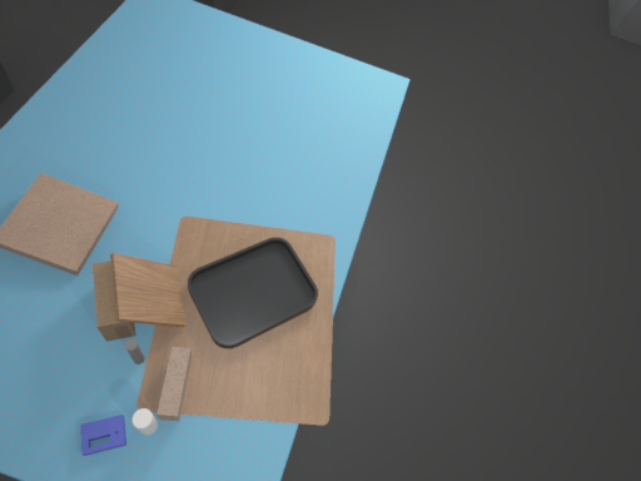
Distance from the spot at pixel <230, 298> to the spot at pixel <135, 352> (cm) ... 20.9 centimeters
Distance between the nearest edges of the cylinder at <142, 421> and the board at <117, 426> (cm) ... 2.2 centimeters
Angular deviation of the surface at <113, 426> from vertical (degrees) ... 89°
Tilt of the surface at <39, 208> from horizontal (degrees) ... 9°
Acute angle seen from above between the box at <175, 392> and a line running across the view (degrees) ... 87°
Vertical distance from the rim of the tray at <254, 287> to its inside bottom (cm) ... 1.8 centimeters
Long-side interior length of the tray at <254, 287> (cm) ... 21.8 centimeters
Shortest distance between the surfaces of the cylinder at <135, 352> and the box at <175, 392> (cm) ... 5.0 centimeters
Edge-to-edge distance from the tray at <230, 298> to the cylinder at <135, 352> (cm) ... 12.1 centimeters
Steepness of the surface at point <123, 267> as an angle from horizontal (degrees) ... 42°
